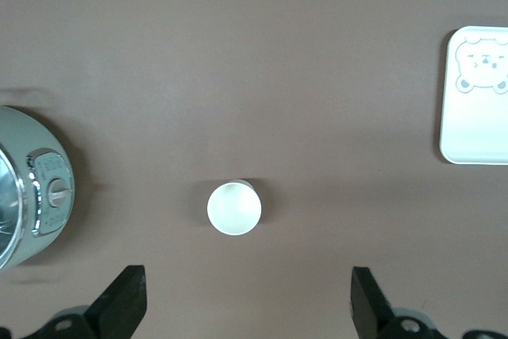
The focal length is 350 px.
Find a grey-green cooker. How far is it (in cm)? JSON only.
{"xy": [15, 186], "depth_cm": 43.4}
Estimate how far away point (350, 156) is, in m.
0.579
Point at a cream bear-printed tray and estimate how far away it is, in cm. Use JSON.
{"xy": [493, 114], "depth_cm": 57.4}
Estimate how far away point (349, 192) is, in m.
0.586
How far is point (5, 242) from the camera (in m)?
0.482
